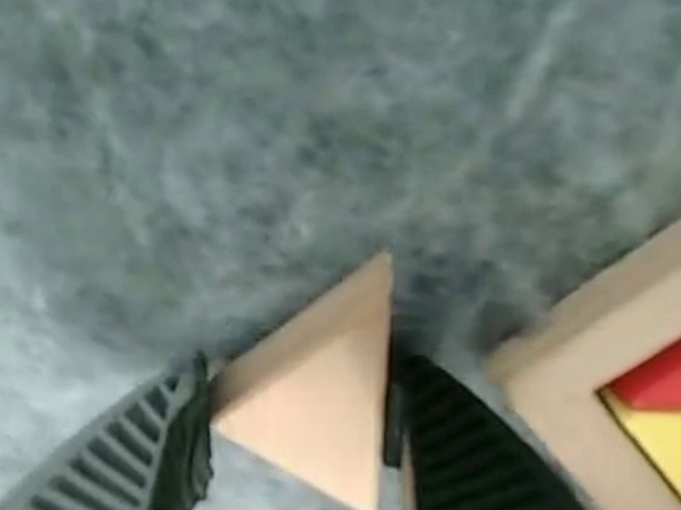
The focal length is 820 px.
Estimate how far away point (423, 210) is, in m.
0.11
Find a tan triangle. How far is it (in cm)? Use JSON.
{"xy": [323, 390], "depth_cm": 11.4}
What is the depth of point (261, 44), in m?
0.10
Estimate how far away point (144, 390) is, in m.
0.11
